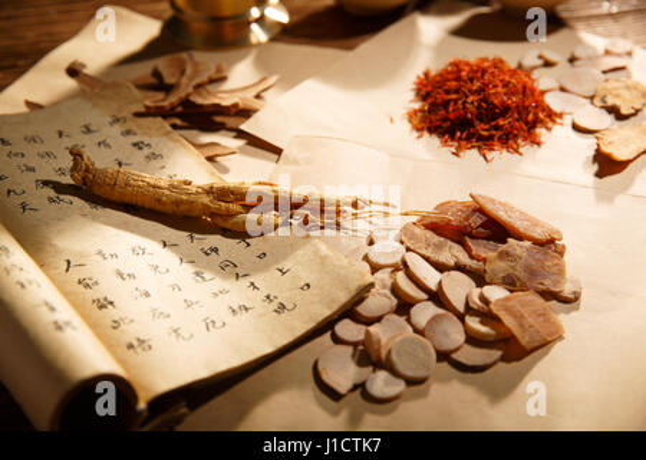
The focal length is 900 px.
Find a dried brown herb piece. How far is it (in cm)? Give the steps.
Location: (517, 220)
Endpoints: (471, 196), (562, 239)
Size in pixels = sqrt((562 - 471)^2 + (239 - 196)^2) = 101 px
True size ≈ 4.7 cm
Distance = focal length * true size / size in pixels = 900 * 4.7 / 101 = 41.9 cm
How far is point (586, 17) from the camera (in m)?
0.60
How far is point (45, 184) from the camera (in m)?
0.43
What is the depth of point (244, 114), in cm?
51.7
